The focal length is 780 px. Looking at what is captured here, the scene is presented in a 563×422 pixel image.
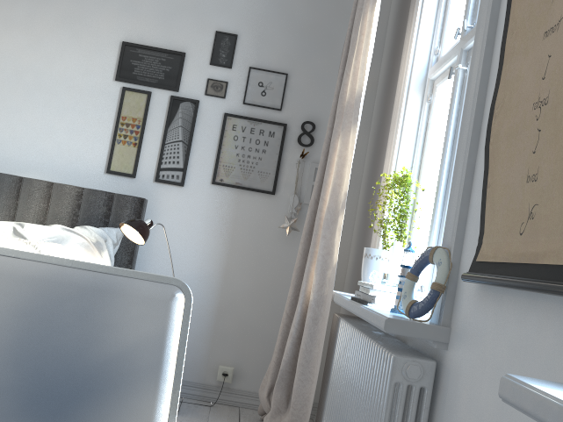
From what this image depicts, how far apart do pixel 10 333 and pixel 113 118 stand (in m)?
3.16

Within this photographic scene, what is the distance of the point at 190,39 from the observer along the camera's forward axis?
4464 mm

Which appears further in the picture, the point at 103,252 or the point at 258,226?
the point at 258,226

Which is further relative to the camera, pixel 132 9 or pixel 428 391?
pixel 132 9

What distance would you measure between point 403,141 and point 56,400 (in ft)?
7.85

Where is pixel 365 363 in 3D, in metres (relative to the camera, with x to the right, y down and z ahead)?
(0.28, 0.50, 2.59)

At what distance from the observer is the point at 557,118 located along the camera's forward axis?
1.56 m

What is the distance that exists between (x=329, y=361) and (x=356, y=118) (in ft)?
3.52

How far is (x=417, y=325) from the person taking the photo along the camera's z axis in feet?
7.15

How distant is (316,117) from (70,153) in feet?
4.64

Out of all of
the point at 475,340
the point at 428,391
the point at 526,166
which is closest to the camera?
the point at 526,166

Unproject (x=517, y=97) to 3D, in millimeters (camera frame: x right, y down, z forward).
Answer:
(551, -265, 1816)

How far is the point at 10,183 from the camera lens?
4.21m

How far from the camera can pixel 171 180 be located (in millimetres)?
4410

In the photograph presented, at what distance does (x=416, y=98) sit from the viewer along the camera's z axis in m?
3.48

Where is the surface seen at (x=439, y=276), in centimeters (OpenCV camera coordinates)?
(45, 19, 221)

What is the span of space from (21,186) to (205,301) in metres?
1.19

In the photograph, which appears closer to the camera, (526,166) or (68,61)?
(526,166)

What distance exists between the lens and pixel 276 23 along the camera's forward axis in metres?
4.49

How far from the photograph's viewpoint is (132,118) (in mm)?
4415

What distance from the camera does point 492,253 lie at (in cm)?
185

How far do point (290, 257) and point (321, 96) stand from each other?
0.95 meters

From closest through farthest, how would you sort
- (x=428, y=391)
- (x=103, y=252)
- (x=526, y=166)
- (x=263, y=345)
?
1. (x=526, y=166)
2. (x=428, y=391)
3. (x=103, y=252)
4. (x=263, y=345)
